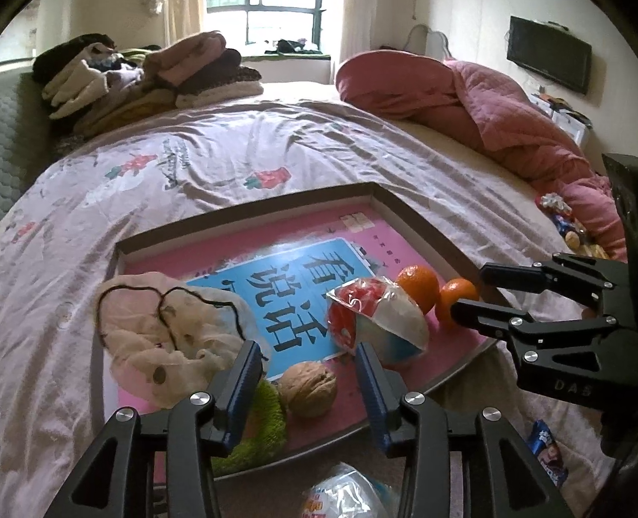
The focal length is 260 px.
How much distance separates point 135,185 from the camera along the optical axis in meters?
0.337

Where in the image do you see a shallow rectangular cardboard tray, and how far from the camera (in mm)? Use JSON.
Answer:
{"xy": [419, 227], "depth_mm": 259}

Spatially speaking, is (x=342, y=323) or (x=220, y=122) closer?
(x=342, y=323)

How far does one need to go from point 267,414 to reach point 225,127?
59.0cm

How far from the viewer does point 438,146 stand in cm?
55.8

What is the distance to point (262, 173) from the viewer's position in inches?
14.62

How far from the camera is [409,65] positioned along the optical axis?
0.626 metres

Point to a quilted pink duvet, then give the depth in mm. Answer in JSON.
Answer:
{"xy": [485, 98], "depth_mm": 537}

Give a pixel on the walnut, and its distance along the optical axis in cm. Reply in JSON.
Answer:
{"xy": [308, 389], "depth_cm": 12.3}

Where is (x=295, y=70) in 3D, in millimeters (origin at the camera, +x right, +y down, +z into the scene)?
(-226, -2000, 2264)

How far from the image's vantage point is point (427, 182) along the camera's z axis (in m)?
0.384

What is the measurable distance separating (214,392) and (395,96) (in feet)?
2.777

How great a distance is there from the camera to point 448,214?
0.311 meters

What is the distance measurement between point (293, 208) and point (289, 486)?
0.254 m

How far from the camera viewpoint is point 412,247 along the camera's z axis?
0.261m

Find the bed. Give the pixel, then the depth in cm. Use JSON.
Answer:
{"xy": [238, 157], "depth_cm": 40.9}

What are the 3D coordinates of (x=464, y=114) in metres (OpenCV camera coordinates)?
(0.415, -0.421, 0.590)

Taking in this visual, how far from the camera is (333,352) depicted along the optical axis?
0.171 meters

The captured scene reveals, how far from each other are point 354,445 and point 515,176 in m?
0.718

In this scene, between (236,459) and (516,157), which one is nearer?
(236,459)

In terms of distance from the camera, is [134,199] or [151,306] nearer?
[151,306]
